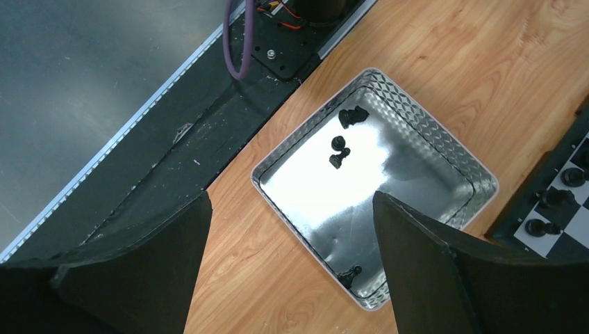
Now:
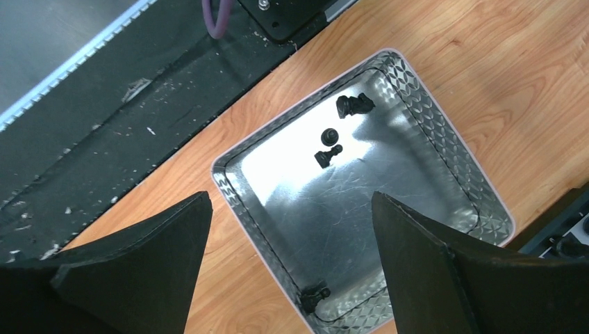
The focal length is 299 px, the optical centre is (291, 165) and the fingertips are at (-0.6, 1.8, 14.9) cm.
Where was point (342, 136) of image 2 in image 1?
[348, 141]
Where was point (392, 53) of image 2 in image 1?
[373, 71]
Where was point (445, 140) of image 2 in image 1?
[431, 130]
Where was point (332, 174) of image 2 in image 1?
[345, 172]
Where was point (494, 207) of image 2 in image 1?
[484, 177]
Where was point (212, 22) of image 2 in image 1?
[236, 71]
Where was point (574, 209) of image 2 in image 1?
[550, 167]
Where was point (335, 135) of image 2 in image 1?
[342, 140]
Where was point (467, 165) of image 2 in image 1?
[454, 148]
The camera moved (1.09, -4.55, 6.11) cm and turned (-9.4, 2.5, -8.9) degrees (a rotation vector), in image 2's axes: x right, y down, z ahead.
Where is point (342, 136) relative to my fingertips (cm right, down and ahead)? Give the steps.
In image 1: (348, 141)
Lens distortion: small
Without the rotation = (348, 141) rotated by (9.4, -2.5, 8.9) degrees = (343, 99)
Disparity in y = 99 - 136 = -37 px
Pixels from centre = 99 - 165 = -66 px
Depth = (focal length * move down - pixels from centre * move ahead) / disparity = (299 * (-4.55) - (-66) * 6.11) / (-37) = (-1360.45 - (-403.26)) / (-37) = -957.19 / (-37) = 25.9 cm
Right of the camera = (x - centre x) * depth / focal length = (342 - 291) * 25.9 / 299 = 4.4 cm
Down from the camera = (y - centre y) * depth / focal length = (136 - 165) * 25.9 / 299 = -2.5 cm
Offset = (right, down, depth) - fingertips = (4.4, -2.5, 25.9) - (-0.6, 1.8, 14.9) = (5.0, -4.3, 11.0) cm
Between the fingers? no
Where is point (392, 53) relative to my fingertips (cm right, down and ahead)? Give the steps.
In image 1: (373, 71)
Lens distortion: small
Without the rotation = (373, 71) rotated by (9.4, -2.5, 8.9) degrees = (382, 29)
Disparity in y = 29 - 53 = -24 px
Pixels from centre = 29 - 165 = -136 px
Depth = (focal length * move down - pixels from centre * move ahead) / disparity = (299 * (-4.55) - (-136) * 6.11) / (-24) = (-1360.45 - (-830.96)) / (-24) = -529.49 / (-24) = 22.1 cm
Right of the camera = (x - centre x) * depth / focal length = (392 - 291) * 22.1 / 299 = 7.5 cm
Down from the camera = (y - centre y) * depth / focal length = (53 - 165) * 22.1 / 299 = -8.3 cm
Offset = (right, down, depth) - fingertips = (7.5, -8.3, 22.1) - (-0.6, 1.8, 14.9) = (8.1, -10.1, 7.2) cm
Between the fingers? no
